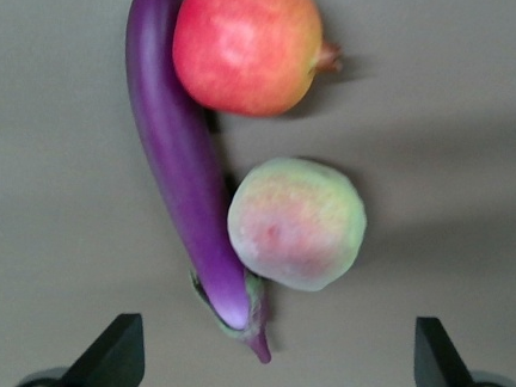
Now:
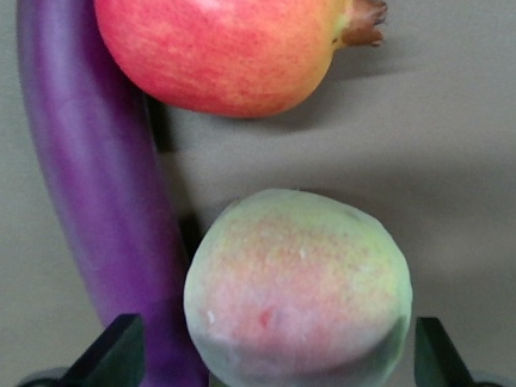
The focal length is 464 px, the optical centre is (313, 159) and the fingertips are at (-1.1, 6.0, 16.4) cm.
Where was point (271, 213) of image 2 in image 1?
[276, 173]
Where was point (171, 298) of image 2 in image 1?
[220, 222]
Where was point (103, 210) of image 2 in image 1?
[179, 171]
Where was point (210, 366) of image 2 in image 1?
[243, 258]
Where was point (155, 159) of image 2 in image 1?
[209, 139]
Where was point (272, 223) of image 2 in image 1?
[276, 179]
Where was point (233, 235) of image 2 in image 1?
[254, 186]
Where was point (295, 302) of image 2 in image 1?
[287, 222]
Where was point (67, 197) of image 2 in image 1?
[158, 164]
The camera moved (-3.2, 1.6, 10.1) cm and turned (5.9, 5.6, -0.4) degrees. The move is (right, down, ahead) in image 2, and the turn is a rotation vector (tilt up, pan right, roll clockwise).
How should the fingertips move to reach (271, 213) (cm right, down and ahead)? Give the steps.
Same point in image 1: (276, 173)
Lens distortion: small
Corrected for the turn = (276, 173) rotated by (-5.9, -5.6, 0.4) degrees = (229, 221)
Disparity in x = 229 - 271 = -42 px
Pixels from centre = 229 - 313 = -84 px
Depth = (focal length × move right - pixels from centre × move ahead) / disparity = (464 × (-3.2) - (-84) × 10.1) / (-42) = (-1484.8 - (-848.4)) / (-42) = -636.4 / (-42) = 15.2 cm
Right of the camera = (x - centre x) × depth / focal length = (271 - 313) × 15.2 / 464 = -1.4 cm
Down from the camera = (y - centre y) × depth / focal length = (213 - 159) × 15.2 / 464 = 1.8 cm
From the fingertips = (right, down, depth) - fingertips = (-1.4, 1.8, 15.2) - (-1.1, 6.0, 16.4) = (-0.3, -4.2, -1.2) cm
Between the fingers? no
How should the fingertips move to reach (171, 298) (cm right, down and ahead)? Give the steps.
Same point in image 1: (220, 222)
Lens distortion: small
Corrected for the turn = (220, 222) rotated by (-5.9, -5.6, 0.4) degrees = (169, 273)
Disparity in y = 273 - 298 = -25 px
Pixels from centre = 273 - 159 = 114 px
Depth = (focal length × move down - pixels from centre × move ahead) / disparity = (464 × 1.6 - 114 × 10.1) / (-25) = (742.4 - 1151.4) / (-25) = -409 / (-25) = 16.4 cm
Right of the camera = (x - centre x) × depth / focal length = (171 - 313) × 16.4 / 464 = -5.0 cm
Down from the camera = (y - centre y) × depth / focal length = (298 - 159) × 16.4 / 464 = 4.9 cm
From the fingertips = (right, down, depth) - fingertips = (-5.0, 4.9, 16.4) - (-1.1, 6.0, 16.4) = (-3.9, -1.1, 0.0) cm
Between the fingers? maybe
